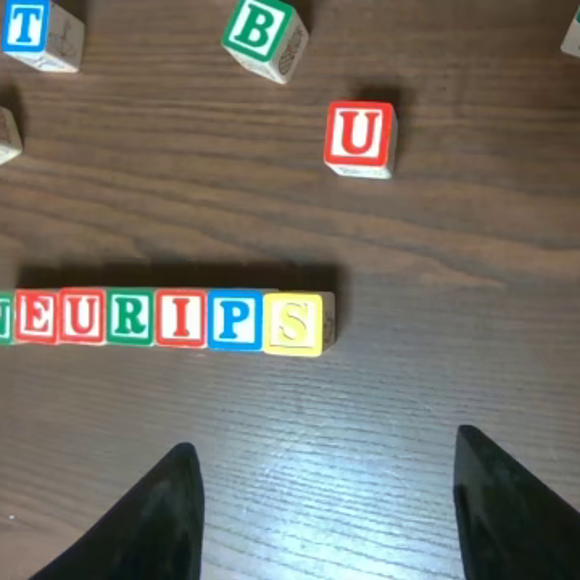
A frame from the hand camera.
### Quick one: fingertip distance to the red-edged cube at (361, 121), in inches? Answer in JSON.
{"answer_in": 7.4}

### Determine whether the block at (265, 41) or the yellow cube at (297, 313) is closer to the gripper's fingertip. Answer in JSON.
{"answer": "yellow cube"}

